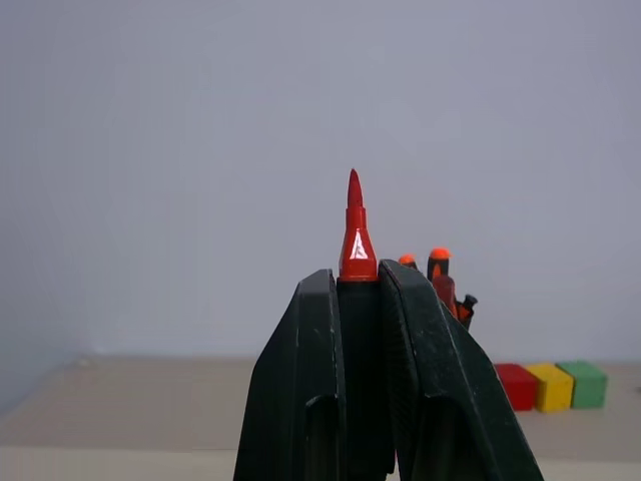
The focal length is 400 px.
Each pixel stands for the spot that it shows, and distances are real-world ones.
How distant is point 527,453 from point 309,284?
0.157 ft

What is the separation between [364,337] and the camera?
0.280ft

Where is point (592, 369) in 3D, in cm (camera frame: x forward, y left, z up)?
(46.8, -32.4, -15.3)

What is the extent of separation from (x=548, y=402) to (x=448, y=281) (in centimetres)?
19.0

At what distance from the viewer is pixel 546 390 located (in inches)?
17.40

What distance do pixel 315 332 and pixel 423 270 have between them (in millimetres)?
485

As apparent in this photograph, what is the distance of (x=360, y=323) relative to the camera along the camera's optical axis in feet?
0.284

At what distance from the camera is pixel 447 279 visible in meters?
0.412

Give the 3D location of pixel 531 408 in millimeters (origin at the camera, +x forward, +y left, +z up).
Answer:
(448, -240, -191)

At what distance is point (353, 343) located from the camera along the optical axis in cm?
8.5

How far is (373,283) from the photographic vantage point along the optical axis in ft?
0.295

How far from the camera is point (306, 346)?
2.56 inches

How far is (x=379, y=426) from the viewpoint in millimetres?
81

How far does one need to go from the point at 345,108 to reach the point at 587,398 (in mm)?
451

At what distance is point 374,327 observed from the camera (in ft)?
0.282

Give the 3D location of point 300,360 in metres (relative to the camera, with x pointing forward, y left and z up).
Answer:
(0.063, 0.003, -0.019)

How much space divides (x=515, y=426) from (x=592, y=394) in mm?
509
